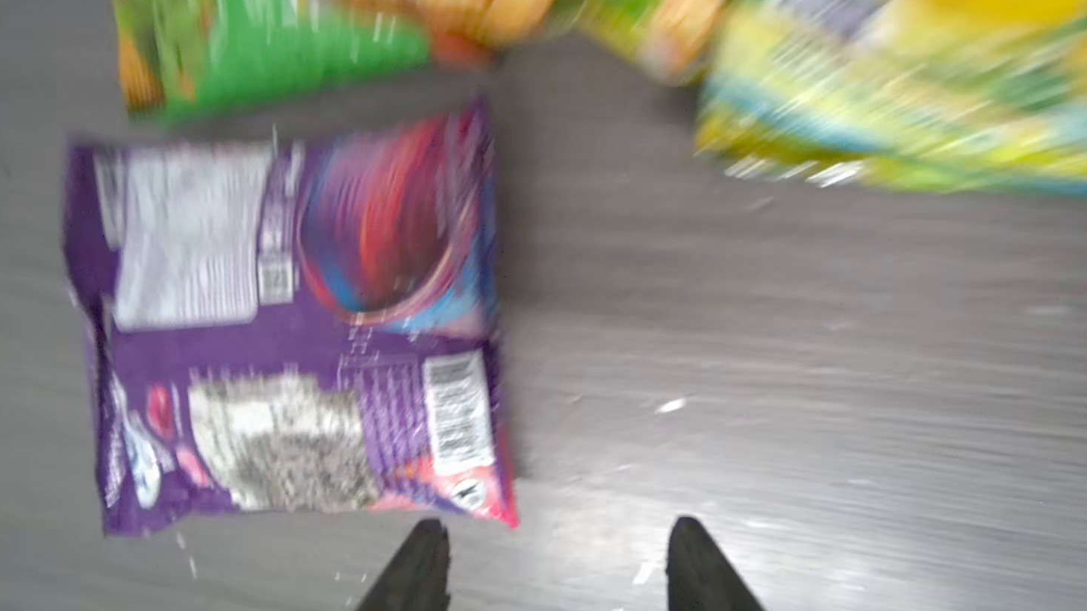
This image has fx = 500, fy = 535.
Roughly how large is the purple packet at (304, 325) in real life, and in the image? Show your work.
True size ≈ 14.5 cm
Edge pixels: (92, 340), (497, 312)
Size in pixels = √((497 − 92)² + (340 − 312)²) = 406 px
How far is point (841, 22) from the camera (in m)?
0.136
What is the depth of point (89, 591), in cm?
21.4
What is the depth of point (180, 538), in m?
0.207
